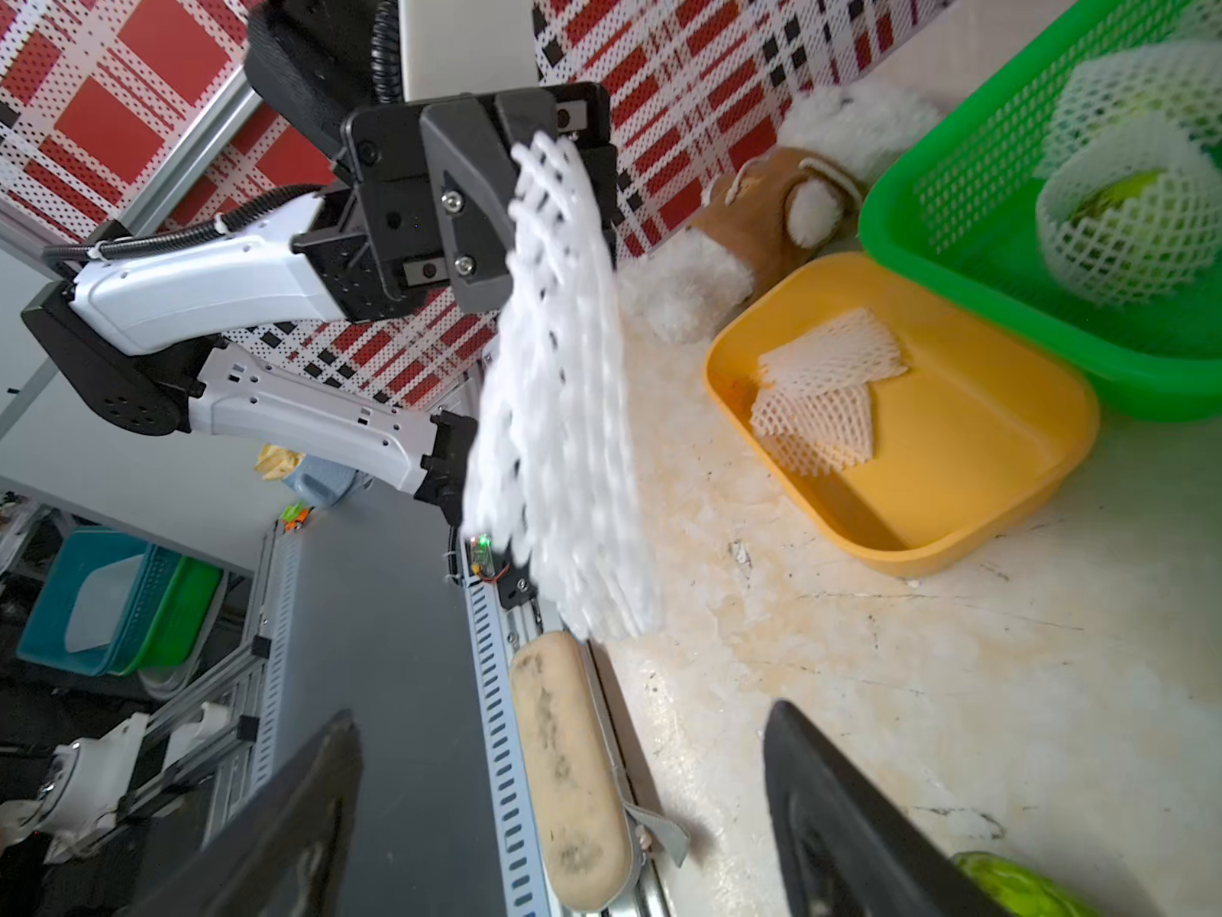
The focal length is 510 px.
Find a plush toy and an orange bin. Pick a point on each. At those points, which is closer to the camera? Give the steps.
Plush toy: pixel (777, 208), depth: about 47.2 cm
Orange bin: pixel (986, 422), depth: about 36.7 cm
Comparison: 36.7 < 47.2
Closer to the camera: orange bin
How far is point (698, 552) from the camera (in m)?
0.451
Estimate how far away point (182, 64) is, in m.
0.521
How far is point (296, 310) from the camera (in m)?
0.327
